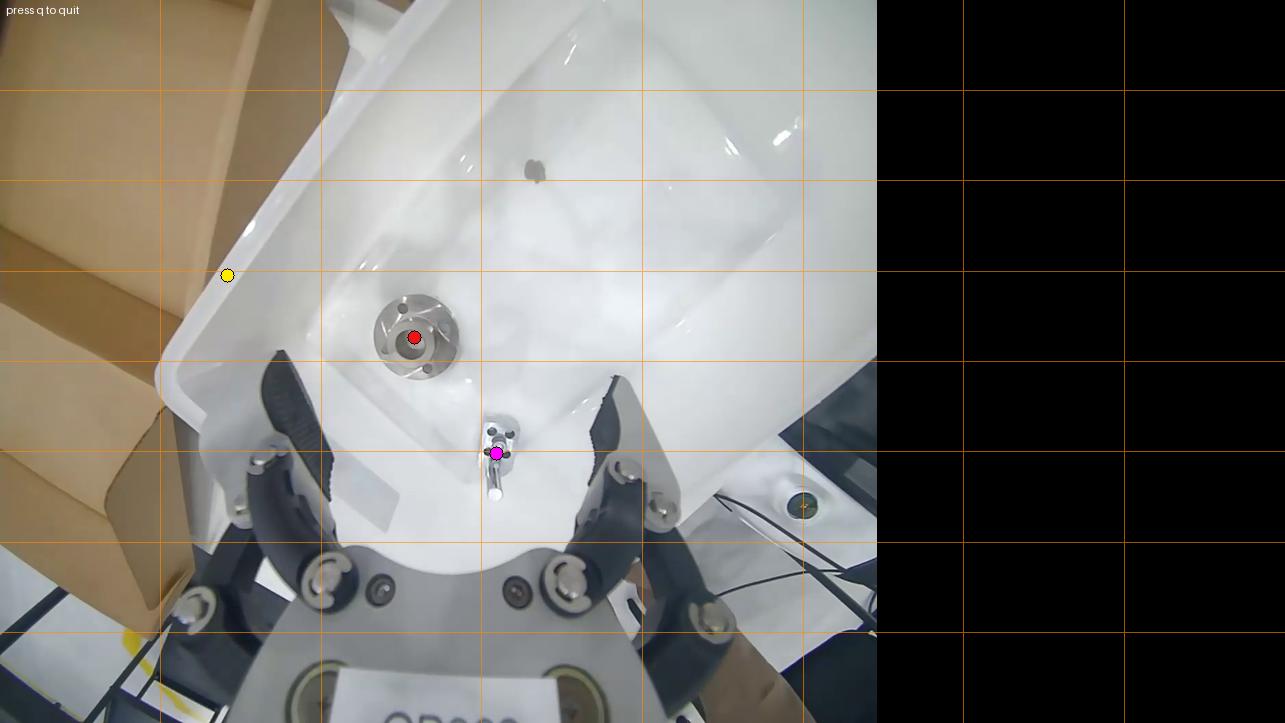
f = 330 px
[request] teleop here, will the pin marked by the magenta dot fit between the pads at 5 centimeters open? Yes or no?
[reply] yes
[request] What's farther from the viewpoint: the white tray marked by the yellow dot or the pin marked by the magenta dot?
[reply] the pin
